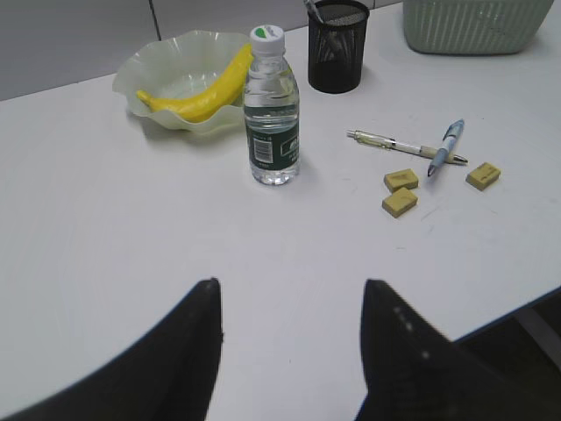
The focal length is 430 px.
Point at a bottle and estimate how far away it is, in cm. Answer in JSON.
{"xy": [272, 98], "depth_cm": 41.5}
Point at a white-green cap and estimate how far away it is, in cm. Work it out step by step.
Location: (267, 37)
Edges: (251, 40), (284, 40)
Size in pixels = 284 - 251 = 33 px
Physical size ≈ 3.0 cm
Distance = focal length · physical size / size in pixels = 430 · 3.0 / 33 = 39.1 cm
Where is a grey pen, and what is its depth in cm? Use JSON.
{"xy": [454, 131], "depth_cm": 53.5}
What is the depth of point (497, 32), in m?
0.631
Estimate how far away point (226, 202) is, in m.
0.479
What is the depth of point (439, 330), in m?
0.371
